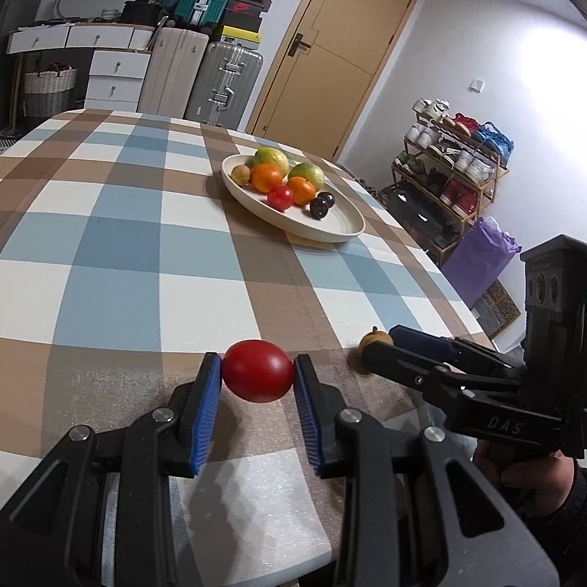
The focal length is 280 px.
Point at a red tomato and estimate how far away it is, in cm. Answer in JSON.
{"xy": [258, 377], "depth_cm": 11.4}
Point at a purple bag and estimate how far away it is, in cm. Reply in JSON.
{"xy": [481, 257], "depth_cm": 107.5}
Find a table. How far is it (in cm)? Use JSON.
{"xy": [104, 257], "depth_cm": 18.6}
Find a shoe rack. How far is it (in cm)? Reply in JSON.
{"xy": [449, 179], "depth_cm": 129.1}
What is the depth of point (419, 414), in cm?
18.3
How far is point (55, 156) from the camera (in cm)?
26.4
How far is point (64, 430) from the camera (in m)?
0.10
